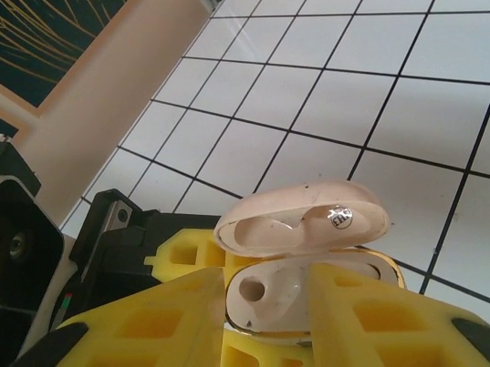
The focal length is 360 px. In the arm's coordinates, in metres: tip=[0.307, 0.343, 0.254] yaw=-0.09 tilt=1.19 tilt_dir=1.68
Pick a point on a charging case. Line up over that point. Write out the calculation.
Charging case: pixel (299, 226)
Where the gripper would land: (289, 300)
Offset right in the image ≈ 0.005 m
Offset up in the image ≈ 0.022 m
Image right, in the arm's axes = (cos(yaw), sin(yaw)) = (cos(-0.09), sin(-0.09)) = (0.996, -0.090)
Image up, in the arm's axes = (-sin(yaw), cos(yaw)) = (0.090, 0.996)
Move = offset right × image right + offset up × image up = 0.005 × (0.996, -0.090) + 0.022 × (0.090, 0.996) = (0.007, 0.021) m
Goal = tip + move = (0.307, 0.343) + (0.007, 0.021) = (0.314, 0.364) m
Distance to move = √(0.007² + 0.021²) = 0.022 m
Lined up before the move (within 0.02 m)? 0.022 ≥ 0.02, so no
